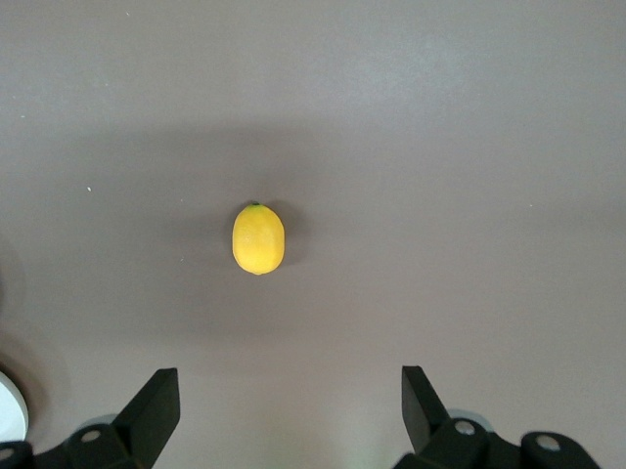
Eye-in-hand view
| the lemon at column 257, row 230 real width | 5.9 centimetres |
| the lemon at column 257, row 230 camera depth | 43.2 centimetres |
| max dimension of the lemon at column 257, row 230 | 8.4 centimetres |
